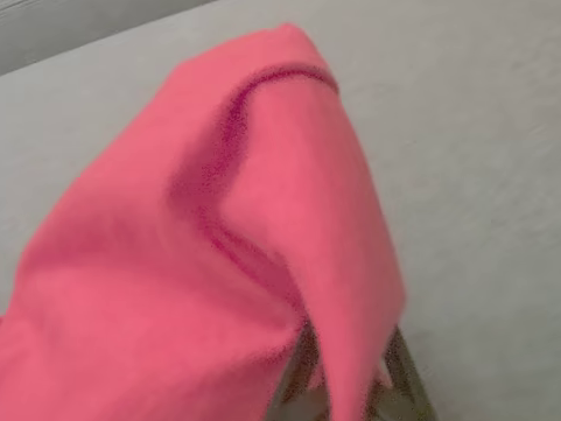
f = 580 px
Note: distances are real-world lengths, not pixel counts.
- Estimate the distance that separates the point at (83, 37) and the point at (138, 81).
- A string stretched from the point at (83, 37) to the point at (138, 81) would measure 24.4 cm.
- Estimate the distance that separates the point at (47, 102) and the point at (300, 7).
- A string stretched from the point at (47, 102) to the point at (300, 7) would measure 13.8 cm.
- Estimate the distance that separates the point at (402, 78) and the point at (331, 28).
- A string stretched from the point at (402, 78) to the point at (331, 28) would measure 5.9 cm.
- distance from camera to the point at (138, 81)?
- In this image, the depth of the point at (138, 81) is roughly 30.1 cm.
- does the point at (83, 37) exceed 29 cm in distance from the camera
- yes
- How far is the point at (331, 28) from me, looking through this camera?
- The z-distance from the camera to the point at (331, 28) is 29.4 cm.
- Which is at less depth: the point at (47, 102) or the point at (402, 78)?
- Between the point at (47, 102) and the point at (402, 78), the lens is nearest to the point at (402, 78).
